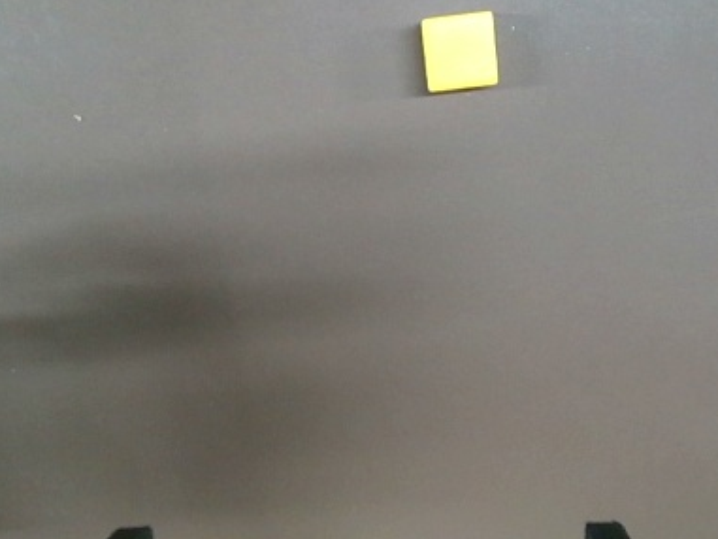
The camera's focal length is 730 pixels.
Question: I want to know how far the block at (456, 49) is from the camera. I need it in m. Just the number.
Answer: 0.514

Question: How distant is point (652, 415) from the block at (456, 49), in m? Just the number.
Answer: 0.355

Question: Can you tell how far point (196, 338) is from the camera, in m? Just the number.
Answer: 0.643

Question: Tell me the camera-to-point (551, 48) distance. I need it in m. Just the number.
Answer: 0.540

